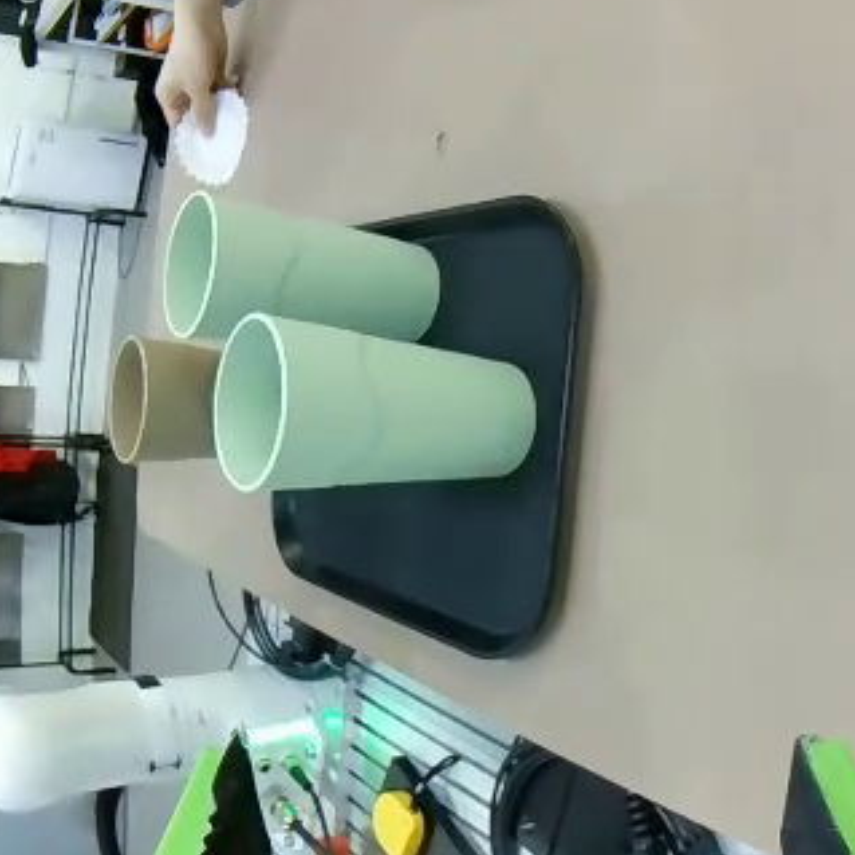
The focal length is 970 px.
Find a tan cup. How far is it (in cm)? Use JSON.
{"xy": [159, 379], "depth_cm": 59.7}
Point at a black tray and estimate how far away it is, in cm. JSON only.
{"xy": [451, 558], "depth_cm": 59.9}
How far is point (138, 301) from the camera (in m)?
4.083
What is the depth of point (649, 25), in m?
0.466
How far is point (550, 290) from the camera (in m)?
0.530
